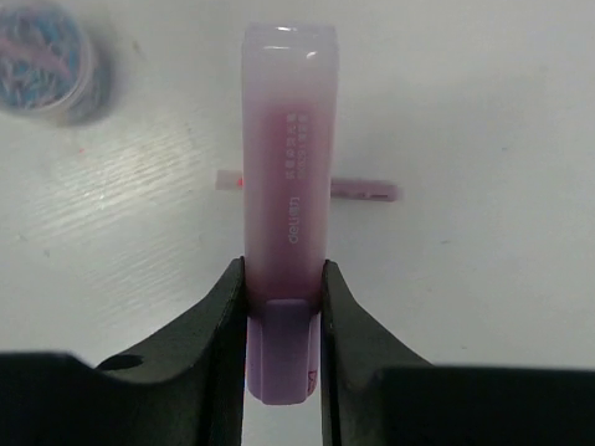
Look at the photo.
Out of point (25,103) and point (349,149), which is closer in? Comparing how far point (25,103) and point (349,149) are from the camera, the nearer is point (25,103).
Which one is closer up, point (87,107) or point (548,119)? Between point (87,107) and point (548,119), the one closer to the camera is point (87,107).
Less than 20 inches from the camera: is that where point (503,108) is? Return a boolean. true
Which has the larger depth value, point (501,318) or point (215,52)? Of point (501,318) and point (215,52), the more distant from the viewpoint is point (501,318).
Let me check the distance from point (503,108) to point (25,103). The actual distance between point (503,108) and point (25,103) is close to 11.4 inches.
